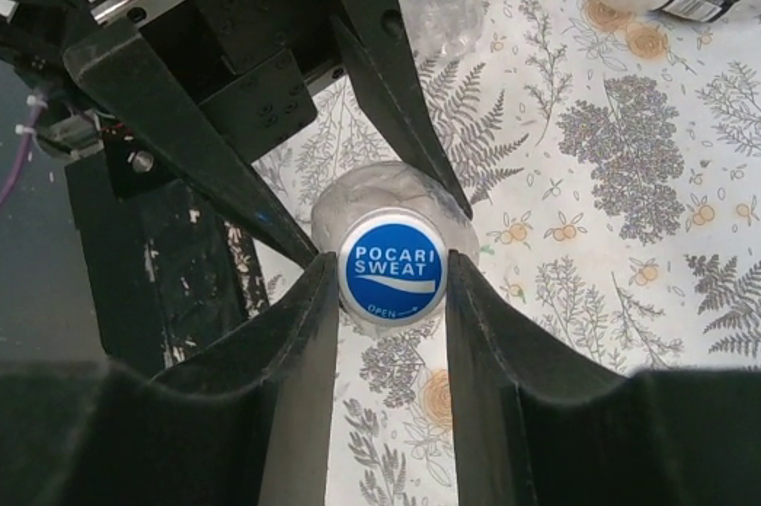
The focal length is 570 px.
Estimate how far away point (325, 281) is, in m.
0.120
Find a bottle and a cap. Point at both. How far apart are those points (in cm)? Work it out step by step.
Bottle: at (392, 223), depth ≈ 14.6 cm
Cap: at (392, 252), depth ≈ 14.6 cm
Gap in the image plane ≈ 0.7 cm
Depth gap = 14.6 − 14.6 = 0.0 cm
Total distance = √(gap in the image plane² + depth gap²) = √(0.7² + 0.0²) = 0.7 cm
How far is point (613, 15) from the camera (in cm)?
45.9
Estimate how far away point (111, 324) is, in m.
0.460
